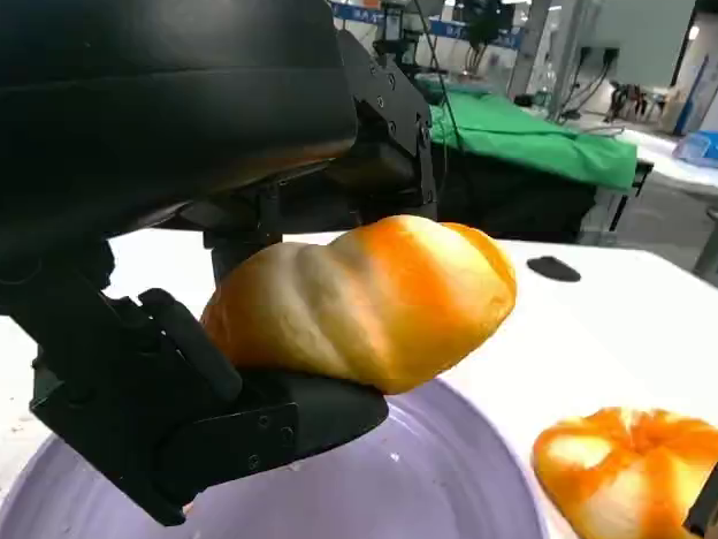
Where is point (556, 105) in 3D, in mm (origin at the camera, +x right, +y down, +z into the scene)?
(561, -468, 1273)

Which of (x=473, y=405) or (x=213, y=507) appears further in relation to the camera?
(x=473, y=405)

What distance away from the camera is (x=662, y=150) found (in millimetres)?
1161

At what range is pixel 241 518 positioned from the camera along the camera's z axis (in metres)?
0.184

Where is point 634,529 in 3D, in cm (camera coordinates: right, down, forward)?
(11.0, 10.4, 17.6)

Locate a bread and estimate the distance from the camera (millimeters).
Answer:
(624, 475), 192 millimeters

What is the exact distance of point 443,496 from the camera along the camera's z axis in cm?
20.3

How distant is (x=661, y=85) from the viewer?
101.0 cm

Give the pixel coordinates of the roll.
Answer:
(365, 297)

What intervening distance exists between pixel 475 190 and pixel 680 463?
612 millimetres

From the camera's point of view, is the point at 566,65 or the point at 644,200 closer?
the point at 644,200

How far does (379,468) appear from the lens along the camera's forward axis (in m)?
0.214

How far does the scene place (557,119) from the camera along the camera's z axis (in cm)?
127.3

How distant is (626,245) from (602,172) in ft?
0.569

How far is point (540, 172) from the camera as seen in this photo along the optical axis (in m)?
0.758

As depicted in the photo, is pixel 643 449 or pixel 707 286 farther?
pixel 707 286

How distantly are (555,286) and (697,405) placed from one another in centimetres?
17.1

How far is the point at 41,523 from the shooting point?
158mm

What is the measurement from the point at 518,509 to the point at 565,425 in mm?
61
